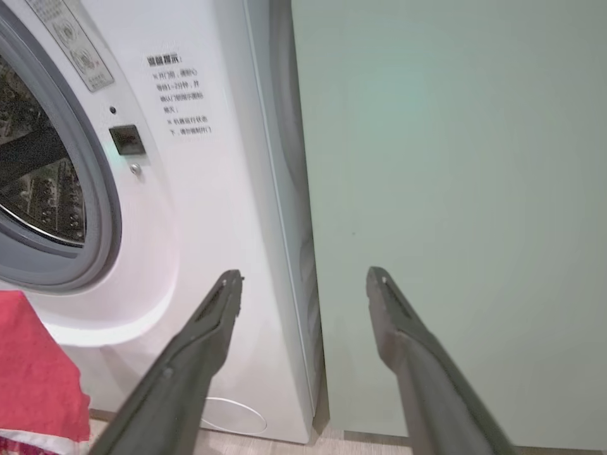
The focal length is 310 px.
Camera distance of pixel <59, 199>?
about 551 millimetres
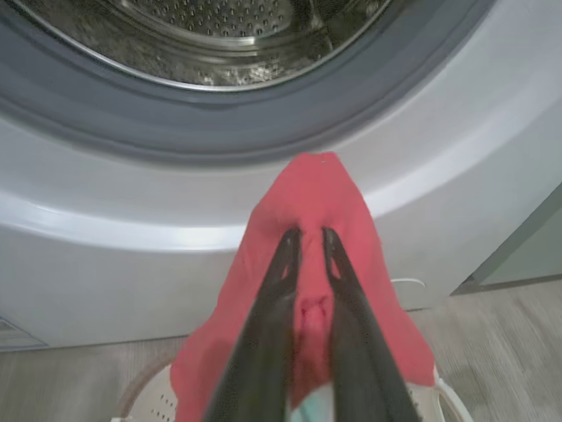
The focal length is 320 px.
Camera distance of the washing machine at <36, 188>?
about 237 millimetres
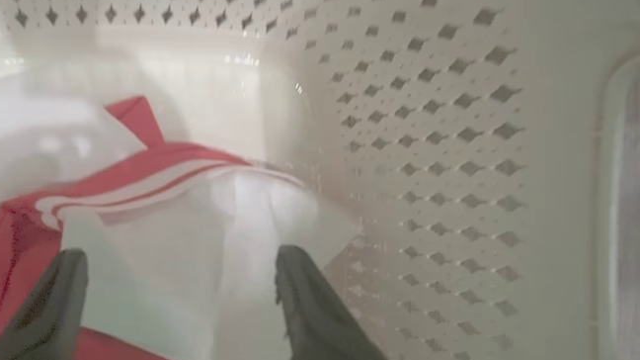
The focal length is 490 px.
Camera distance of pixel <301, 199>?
about 211 millimetres
